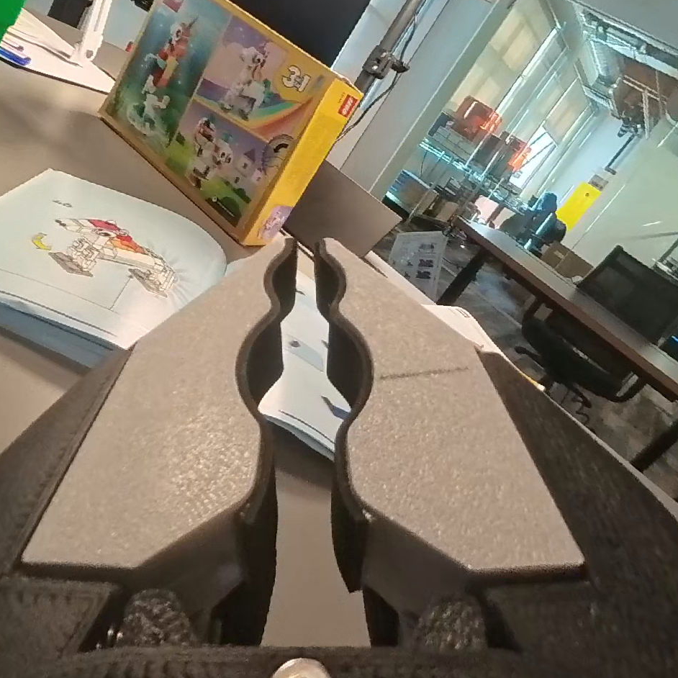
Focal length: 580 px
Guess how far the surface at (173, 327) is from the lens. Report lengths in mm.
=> about 101 millimeters
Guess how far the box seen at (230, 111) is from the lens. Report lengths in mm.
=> about 426 millimeters
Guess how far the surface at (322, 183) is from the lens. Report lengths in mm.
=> about 638 millimeters
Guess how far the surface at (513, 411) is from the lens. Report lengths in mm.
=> about 87 millimeters
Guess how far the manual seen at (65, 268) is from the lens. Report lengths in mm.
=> about 250 millimeters
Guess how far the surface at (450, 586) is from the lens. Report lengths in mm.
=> about 68 millimeters
